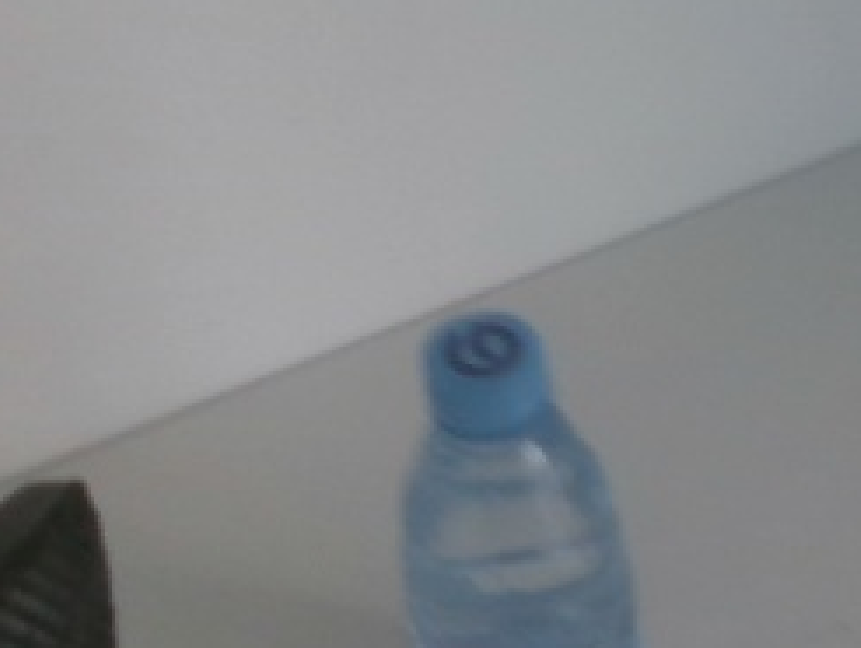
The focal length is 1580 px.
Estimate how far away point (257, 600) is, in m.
0.544
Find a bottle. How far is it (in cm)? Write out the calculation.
Position in the image: (526, 586)
Edges: (403, 570), (625, 547)
Size in pixels = √((625 − 403)² + (570 − 547)²) = 223 px
Physical size ≈ 6.0 cm
Depth = focal length × physical size ÷ size in pixels = 1580 × 6.0 ÷ 223 = 42.5 cm
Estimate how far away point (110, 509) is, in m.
0.586
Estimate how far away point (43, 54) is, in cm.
51.6
